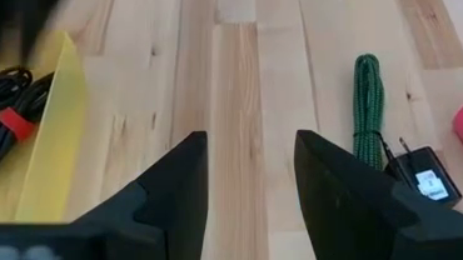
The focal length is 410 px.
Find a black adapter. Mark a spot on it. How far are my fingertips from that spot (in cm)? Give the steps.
Where the fingertips would meet: pixel (255, 149), depth ≈ 11.0 cm
Black adapter: pixel (417, 168), depth ≈ 27.0 cm
Forward = object depth - fingertip depth = 27.0 - 11.0 = 16.0 cm
Right of the fingertips ≈ 12.3 cm
Down from the fingertips ≈ 4.1 cm
Distance = √(forward² + right² + down²) = √(16.0² + 12.3² + 4.1²) = 20.6 cm
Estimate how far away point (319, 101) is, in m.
0.345
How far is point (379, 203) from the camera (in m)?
0.066
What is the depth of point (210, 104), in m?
0.359
